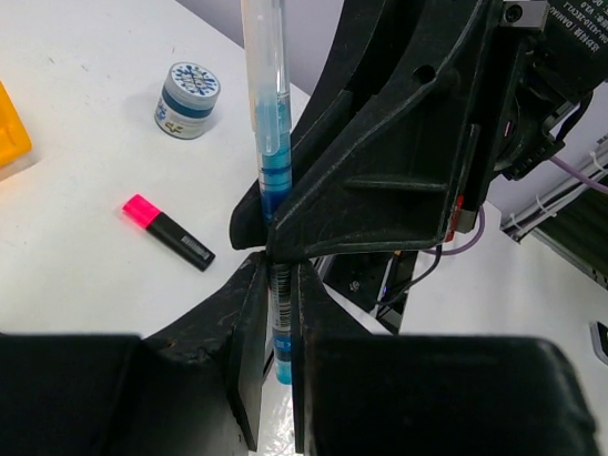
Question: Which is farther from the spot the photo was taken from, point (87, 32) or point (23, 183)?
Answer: point (87, 32)

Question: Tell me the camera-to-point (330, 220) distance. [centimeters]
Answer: roughly 14.1 centimeters

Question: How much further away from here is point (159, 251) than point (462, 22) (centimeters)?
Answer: roughly 29.7 centimeters

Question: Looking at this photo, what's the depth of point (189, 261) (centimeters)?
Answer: roughly 44.6 centimeters

